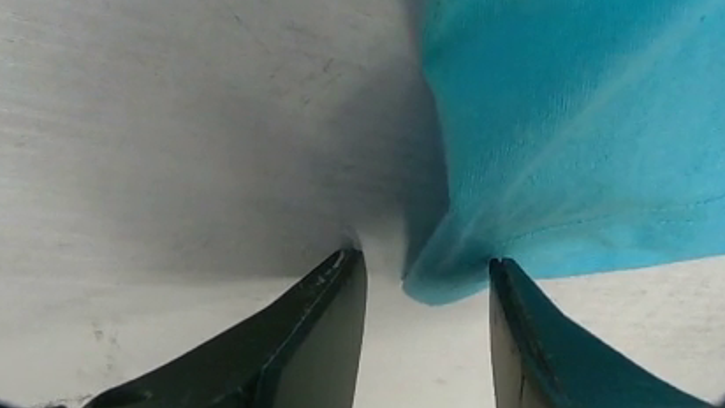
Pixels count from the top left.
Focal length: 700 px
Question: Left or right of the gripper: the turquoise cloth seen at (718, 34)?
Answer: right

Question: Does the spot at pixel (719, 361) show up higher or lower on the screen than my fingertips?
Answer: lower

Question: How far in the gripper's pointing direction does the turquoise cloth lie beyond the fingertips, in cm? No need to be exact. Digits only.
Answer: 2

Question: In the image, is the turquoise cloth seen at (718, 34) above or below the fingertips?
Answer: above

